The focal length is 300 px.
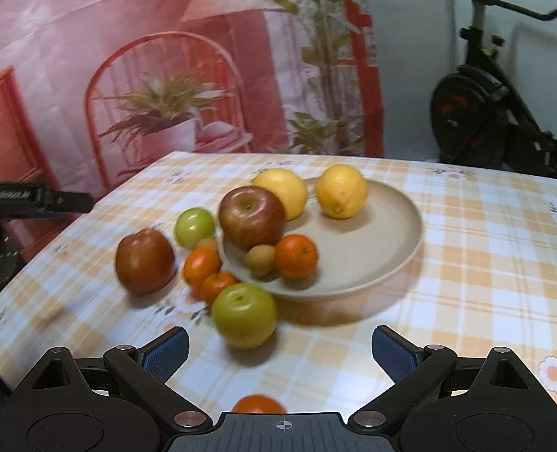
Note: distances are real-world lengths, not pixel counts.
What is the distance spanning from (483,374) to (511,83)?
49.28 inches

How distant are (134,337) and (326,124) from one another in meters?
0.848

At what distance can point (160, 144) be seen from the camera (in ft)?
2.363

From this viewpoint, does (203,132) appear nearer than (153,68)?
No

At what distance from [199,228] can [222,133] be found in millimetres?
546

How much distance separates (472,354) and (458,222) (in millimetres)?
163

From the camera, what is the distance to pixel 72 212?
0.731ft

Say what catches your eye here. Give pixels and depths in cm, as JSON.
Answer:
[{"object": "red apple", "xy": [251, 215], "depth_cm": 26.9}, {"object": "round beige plate", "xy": [376, 233], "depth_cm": 29.1}, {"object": "counter", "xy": [499, 258], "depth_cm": 23.2}, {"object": "small green fruit", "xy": [194, 228], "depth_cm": 31.3}, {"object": "small brownish fruit", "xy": [260, 259], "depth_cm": 26.1}]

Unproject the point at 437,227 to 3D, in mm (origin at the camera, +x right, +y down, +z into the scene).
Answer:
(166, -2, 289)

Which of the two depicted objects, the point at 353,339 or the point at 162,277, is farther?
the point at 162,277

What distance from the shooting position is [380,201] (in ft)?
1.064

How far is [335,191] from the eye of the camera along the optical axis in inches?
11.76

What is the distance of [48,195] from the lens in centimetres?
18.9

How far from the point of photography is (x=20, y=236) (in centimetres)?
58.9

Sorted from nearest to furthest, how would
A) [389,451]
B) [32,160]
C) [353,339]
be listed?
1. [389,451]
2. [353,339]
3. [32,160]

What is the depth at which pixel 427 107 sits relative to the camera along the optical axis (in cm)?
135.0

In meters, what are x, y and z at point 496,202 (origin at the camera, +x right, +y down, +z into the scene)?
(0.268, -0.037, 0.307)

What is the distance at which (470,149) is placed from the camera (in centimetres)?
111.5
